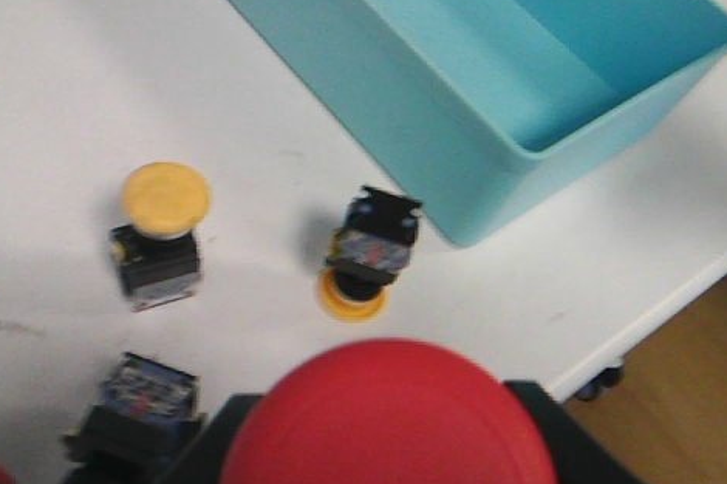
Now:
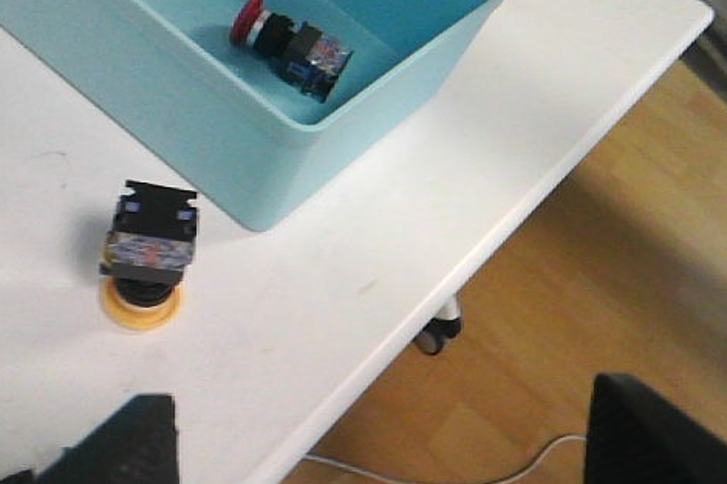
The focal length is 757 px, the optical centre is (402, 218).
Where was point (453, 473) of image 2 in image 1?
out of view
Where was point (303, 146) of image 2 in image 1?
[523, 171]
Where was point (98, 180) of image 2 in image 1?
[326, 182]
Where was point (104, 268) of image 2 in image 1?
[328, 261]
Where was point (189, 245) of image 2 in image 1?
[407, 250]
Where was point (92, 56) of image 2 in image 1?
[337, 68]
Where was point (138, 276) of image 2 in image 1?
[356, 272]
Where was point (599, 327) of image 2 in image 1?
out of view
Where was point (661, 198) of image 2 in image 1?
out of view
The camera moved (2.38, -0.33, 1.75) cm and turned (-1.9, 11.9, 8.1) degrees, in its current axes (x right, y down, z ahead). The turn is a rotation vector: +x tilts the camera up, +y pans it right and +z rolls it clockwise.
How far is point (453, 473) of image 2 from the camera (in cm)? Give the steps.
Same point in image 1: out of view, so can't triangulate
Estimated depth ≈ 119.4 cm
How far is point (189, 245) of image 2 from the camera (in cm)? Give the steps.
Same point in image 1: (407, 250)
Lens distortion: small
Without the rotation = (407, 250) rotated by (1.9, -11.9, -8.1) degrees = (251, 235)
Shift in x = 251 − 189 = 62 px
Pixels from centre = 251 − 402 = -151 px
Depth = (focal length × move right − pixels from centre × move ahead) ÷ shift = (757 × 2.38 − (-151) × 1.75) ÷ 62 = (1801.66 − (-264.25)) ÷ 62 = 2065.91 ÷ 62 = 33.3 cm
